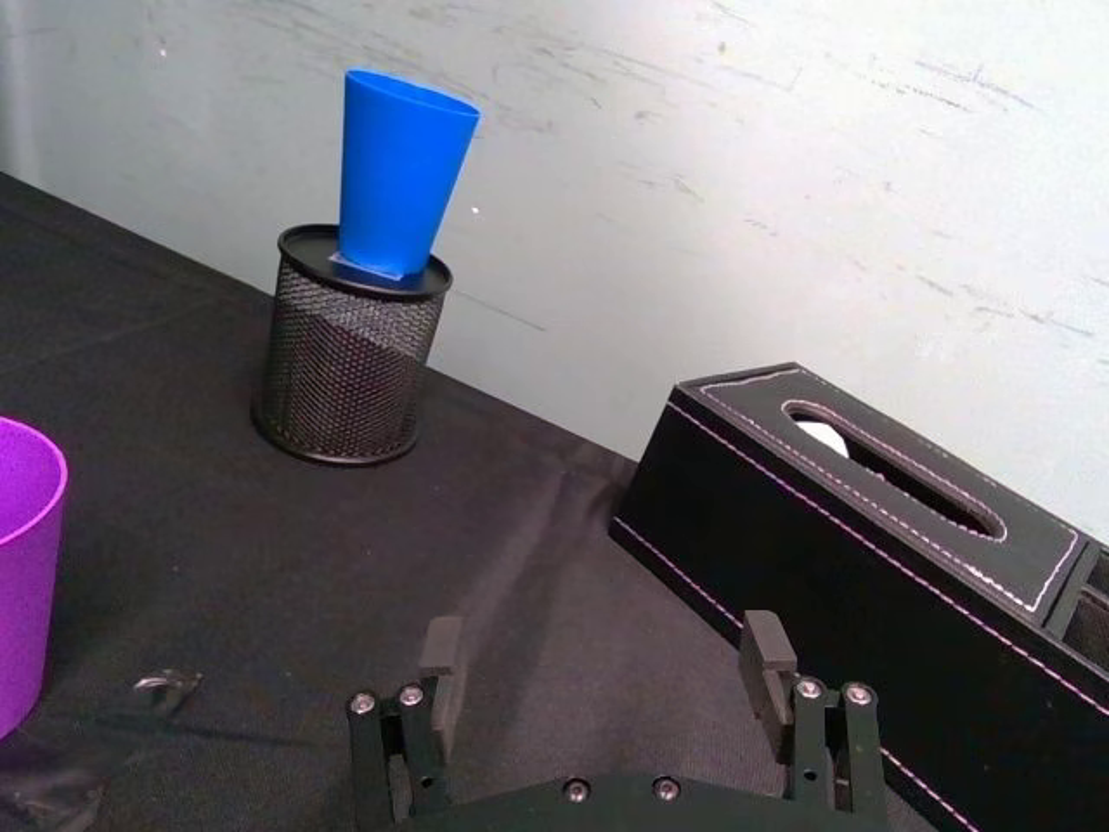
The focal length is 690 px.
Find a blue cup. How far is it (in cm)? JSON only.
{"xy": [406, 130], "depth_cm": 29.4}
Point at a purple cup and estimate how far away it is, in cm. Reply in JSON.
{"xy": [32, 463], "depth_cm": 18.7}
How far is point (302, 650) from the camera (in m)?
0.247
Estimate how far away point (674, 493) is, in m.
0.333
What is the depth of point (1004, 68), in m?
0.503
